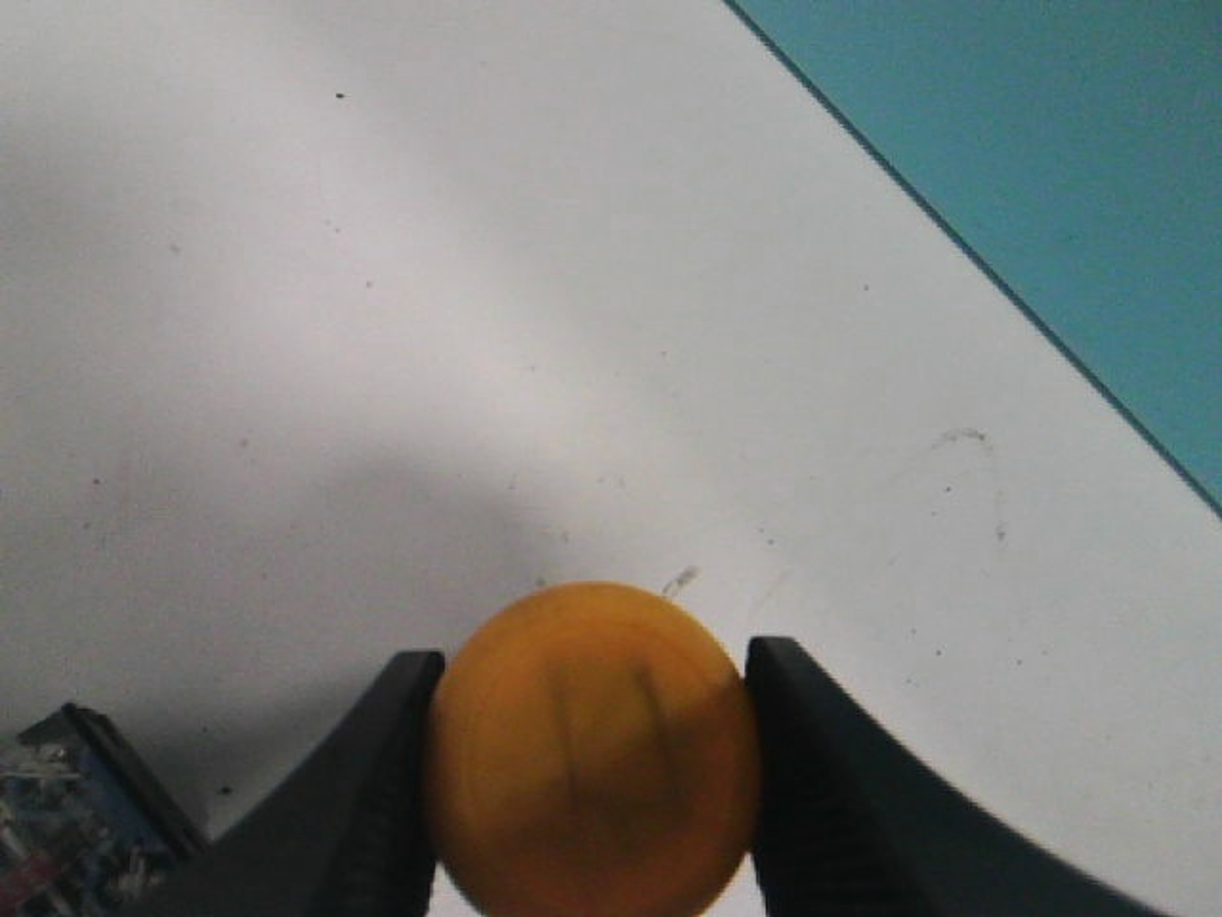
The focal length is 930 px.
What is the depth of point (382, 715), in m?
0.09
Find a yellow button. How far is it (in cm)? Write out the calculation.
Pixel: (592, 765)
Opposite edges: (428, 749), (757, 749)
Apparent size = 757 - 428 = 329 px
Physical size ≈ 3.2 cm
Distance = focal length × physical size / apparent size = 930 × 3.2 / 329 = 9.0 cm
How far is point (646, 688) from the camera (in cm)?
9.2
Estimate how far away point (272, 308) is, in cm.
19.4
